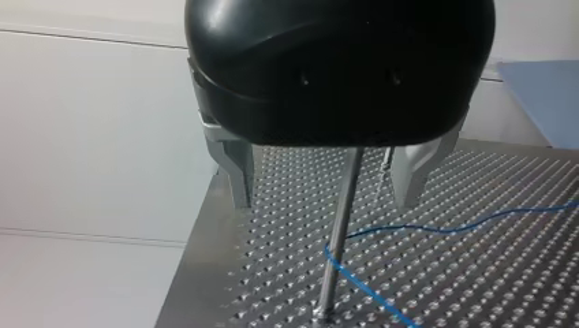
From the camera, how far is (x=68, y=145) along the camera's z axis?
128.5 centimetres

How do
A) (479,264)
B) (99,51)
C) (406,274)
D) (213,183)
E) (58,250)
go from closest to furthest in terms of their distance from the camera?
(406,274) → (479,264) → (213,183) → (99,51) → (58,250)

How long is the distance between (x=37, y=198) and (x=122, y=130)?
397 millimetres

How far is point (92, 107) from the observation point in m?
1.229

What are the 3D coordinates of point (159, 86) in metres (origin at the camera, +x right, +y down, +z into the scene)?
(-0.392, -0.261, 1.206)

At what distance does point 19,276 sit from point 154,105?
65.4cm

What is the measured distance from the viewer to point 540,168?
0.697m

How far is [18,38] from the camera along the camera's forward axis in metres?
1.135

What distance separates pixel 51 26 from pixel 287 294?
1139 mm

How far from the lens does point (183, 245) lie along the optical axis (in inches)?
57.82

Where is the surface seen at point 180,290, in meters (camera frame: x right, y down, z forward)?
(-0.097, 0.097, 0.354)

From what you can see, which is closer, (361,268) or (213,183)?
(361,268)

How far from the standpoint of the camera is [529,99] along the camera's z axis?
105.9 centimetres

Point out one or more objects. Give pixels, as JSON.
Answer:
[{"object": "single blue cable", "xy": [369, 290]}]

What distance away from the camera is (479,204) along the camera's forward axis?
0.558m

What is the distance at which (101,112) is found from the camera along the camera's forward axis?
123.8 centimetres

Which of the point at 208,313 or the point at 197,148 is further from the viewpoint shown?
the point at 197,148

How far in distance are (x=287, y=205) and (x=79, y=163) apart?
1.056m
